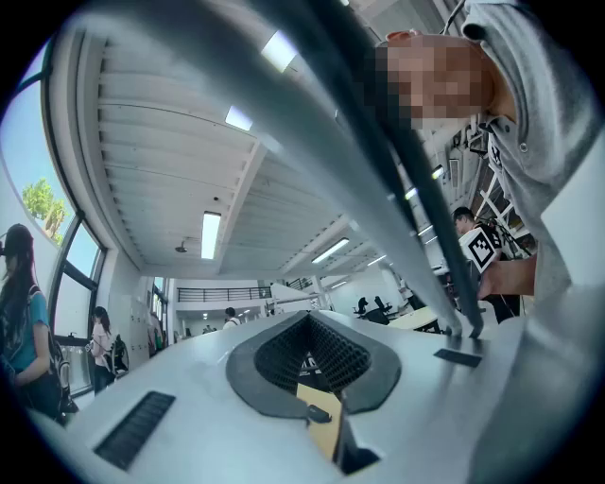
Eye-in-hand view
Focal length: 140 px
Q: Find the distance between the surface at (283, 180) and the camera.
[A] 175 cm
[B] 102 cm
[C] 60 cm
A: A
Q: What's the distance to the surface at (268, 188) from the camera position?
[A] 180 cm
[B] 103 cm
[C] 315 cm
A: A
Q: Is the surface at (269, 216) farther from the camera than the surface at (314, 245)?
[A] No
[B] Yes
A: A
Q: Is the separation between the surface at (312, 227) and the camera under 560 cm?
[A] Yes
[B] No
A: A
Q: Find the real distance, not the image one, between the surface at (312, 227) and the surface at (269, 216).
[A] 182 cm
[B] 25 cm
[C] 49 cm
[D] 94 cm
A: D
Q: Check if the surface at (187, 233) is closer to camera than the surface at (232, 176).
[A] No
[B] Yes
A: A
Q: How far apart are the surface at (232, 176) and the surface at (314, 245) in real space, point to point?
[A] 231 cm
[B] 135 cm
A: A
